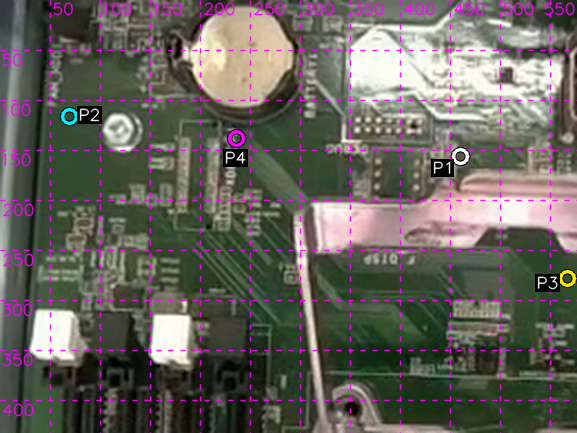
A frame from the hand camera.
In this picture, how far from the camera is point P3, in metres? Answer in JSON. {"estimate_m": 0.162}
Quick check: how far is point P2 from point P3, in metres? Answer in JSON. {"estimate_m": 0.102}
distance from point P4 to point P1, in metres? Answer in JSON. {"estimate_m": 0.044}
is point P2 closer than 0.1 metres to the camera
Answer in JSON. {"estimate": false}
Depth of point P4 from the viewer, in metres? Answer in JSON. {"estimate_m": 0.178}
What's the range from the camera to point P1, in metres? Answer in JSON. {"estimate_m": 0.170}
